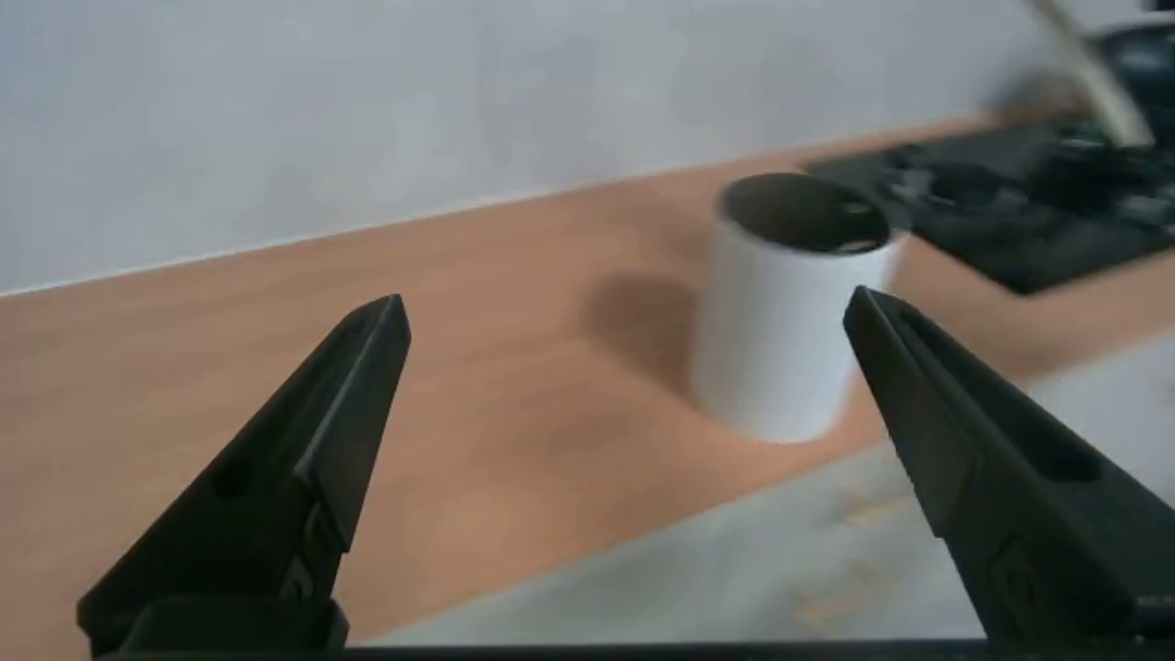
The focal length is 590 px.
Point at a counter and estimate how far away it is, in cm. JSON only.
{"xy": [481, 404], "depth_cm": 58.2}
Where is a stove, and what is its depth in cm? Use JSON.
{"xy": [994, 184], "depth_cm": 96.8}
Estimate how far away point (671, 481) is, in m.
0.517
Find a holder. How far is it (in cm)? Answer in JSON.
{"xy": [790, 302], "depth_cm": 45.7}
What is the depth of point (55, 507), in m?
0.486
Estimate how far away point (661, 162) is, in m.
1.020
